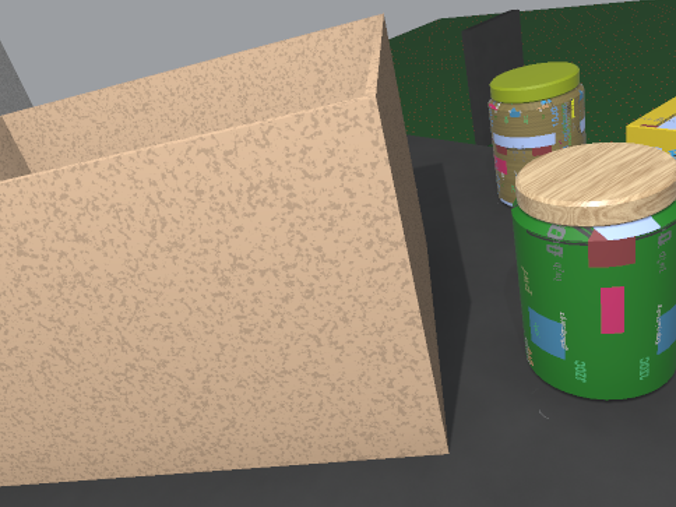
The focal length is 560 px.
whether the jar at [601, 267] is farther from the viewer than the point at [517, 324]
No.
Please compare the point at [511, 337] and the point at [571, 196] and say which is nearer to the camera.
The point at [571, 196].
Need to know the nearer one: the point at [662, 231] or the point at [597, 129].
The point at [662, 231].
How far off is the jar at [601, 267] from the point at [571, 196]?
Approx. 1.6 inches.
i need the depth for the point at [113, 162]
Approx. 10.4 inches.
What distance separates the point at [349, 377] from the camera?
Approx. 12.6 inches.
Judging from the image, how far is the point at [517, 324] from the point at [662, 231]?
Approx. 6.1 inches.
